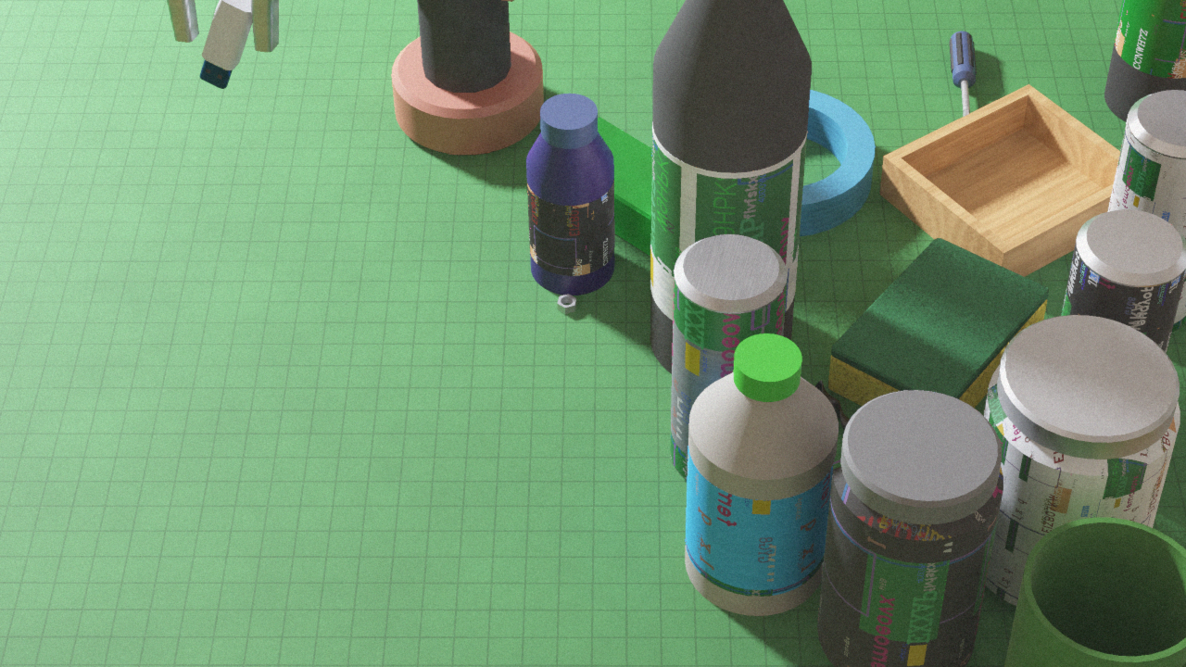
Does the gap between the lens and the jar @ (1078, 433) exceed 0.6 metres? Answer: yes
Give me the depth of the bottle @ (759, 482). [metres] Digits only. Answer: 0.97
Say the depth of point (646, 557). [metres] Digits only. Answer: 1.07
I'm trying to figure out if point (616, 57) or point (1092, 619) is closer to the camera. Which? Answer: point (1092, 619)
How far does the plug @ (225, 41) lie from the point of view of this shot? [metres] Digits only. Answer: 0.91
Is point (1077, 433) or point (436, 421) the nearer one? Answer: point (1077, 433)
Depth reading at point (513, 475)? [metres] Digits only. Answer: 1.11
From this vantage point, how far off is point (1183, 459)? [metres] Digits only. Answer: 1.11
